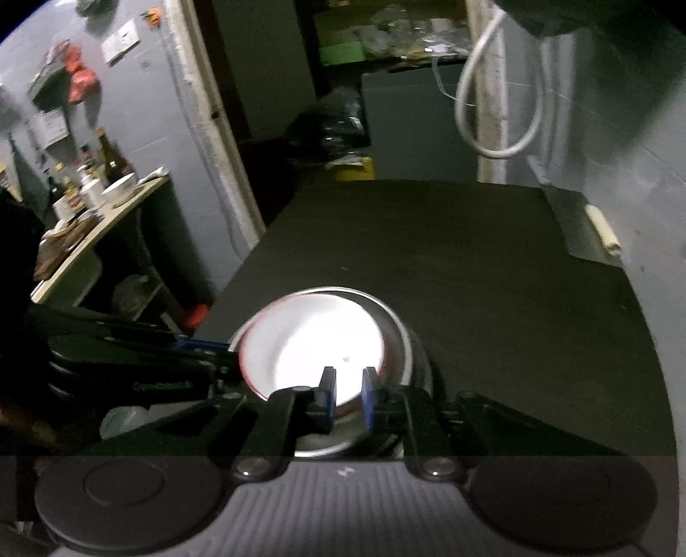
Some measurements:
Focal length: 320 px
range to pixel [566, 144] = 423 mm
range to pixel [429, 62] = 801 mm
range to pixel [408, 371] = 180 mm
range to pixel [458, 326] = 271 mm
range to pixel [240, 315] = 330 mm
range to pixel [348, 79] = 1538 mm
